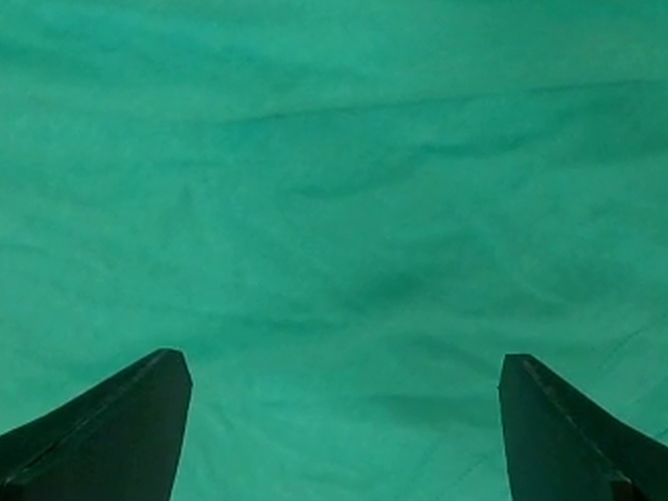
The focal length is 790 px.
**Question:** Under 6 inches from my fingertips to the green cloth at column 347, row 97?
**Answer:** Yes

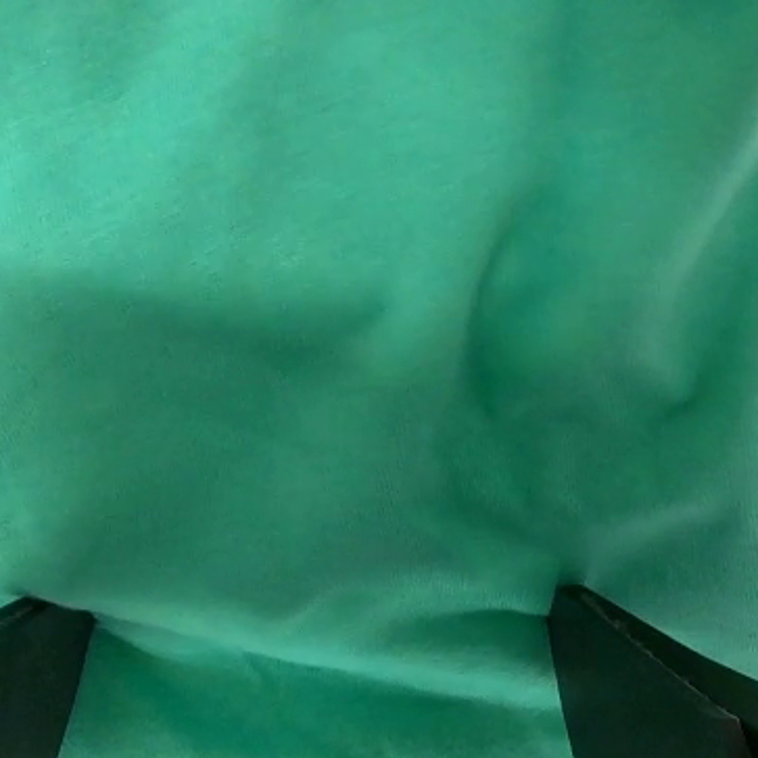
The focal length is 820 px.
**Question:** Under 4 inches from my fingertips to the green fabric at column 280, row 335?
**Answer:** Yes

